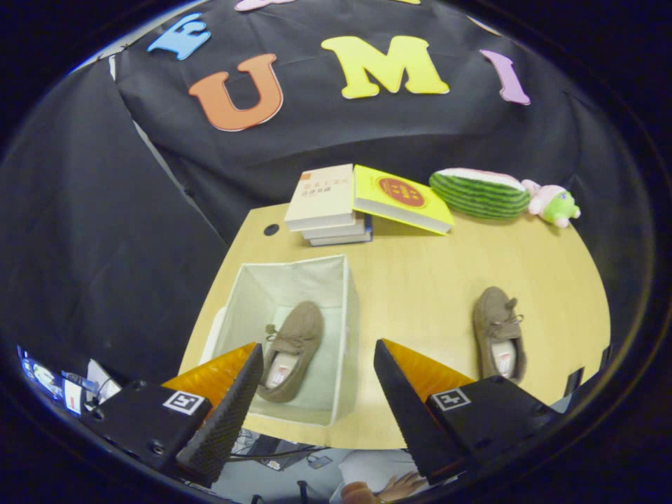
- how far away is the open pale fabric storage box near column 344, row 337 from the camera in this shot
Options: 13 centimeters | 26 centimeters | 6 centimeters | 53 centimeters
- 26 centimeters
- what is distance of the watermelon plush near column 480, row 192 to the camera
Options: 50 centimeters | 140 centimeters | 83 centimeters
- 50 centimeters
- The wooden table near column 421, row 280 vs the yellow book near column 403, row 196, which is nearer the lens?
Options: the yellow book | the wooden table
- the wooden table
